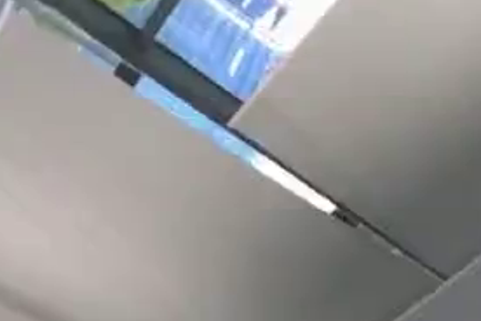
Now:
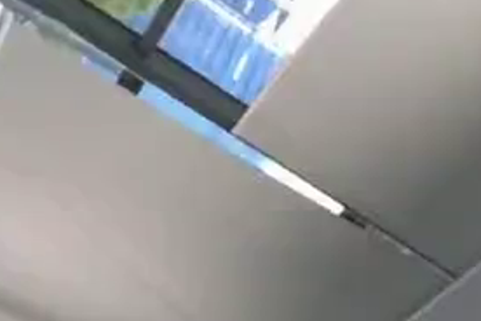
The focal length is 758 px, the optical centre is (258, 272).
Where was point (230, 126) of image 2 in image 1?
[225, 121]
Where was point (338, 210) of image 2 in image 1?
[330, 208]
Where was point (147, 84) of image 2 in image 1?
[144, 77]
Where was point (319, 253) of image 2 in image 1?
[310, 252]
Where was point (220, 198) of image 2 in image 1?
[213, 192]
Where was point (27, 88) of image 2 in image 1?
[23, 76]
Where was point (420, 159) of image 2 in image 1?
[413, 160]
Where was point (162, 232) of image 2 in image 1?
[155, 225]
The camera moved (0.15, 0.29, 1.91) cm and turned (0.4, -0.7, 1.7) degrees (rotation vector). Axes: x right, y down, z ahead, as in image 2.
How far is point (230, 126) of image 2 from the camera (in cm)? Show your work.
In image 1: (225, 121)
Lens distortion: small
Without the rotation = (225, 121) rotated by (-0.4, 0.7, -1.7) degrees = (230, 127)
Parallax in y = 127 − 126 = 1 px, too small to triangulate
Estimated depth ≈ 326.9 cm
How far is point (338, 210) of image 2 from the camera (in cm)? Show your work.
In image 1: (330, 208)
Lens distortion: small
Without the rotation = (330, 208) rotated by (-0.4, 0.7, -1.7) degrees = (337, 211)
Parallax in x = 337 − 338 = -1 px, too small to triangulate
Estimated depth ≈ 343.3 cm
